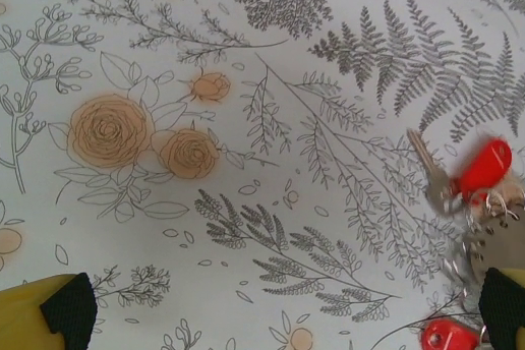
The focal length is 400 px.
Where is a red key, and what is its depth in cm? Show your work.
Position in the image: (489, 167)
Endpoints: (461, 196), (508, 146)
Apparent span = √((508 - 461)² + (196 - 146)²) = 69 px
True span ≈ 4.0 cm
Depth = focal length · true span / apparent span = 400 · 4.0 / 69 = 23.2 cm
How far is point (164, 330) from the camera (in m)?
0.174
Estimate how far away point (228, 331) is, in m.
0.179
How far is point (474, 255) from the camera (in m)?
0.214
